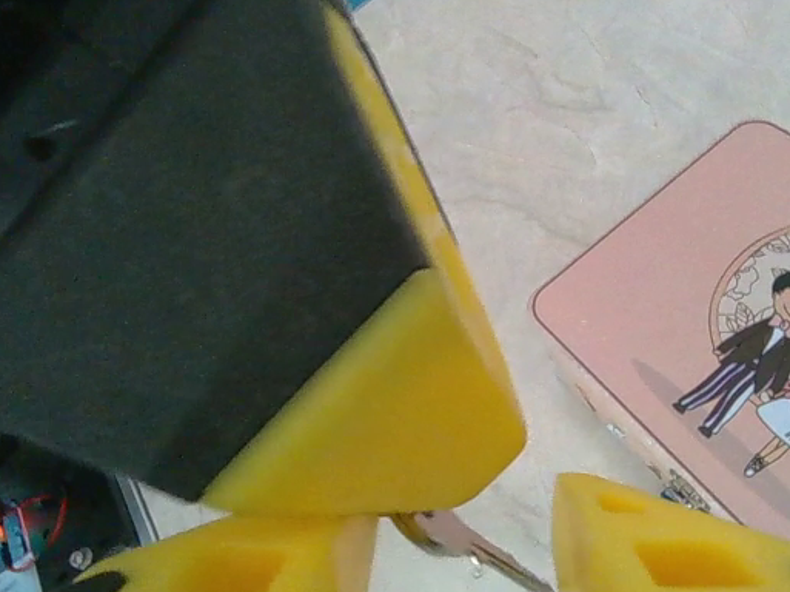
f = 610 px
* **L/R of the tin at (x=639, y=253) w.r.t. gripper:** right
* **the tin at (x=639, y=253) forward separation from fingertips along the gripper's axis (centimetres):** 22.8
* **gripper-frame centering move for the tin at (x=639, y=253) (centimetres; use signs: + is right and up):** 10.0, -5.8
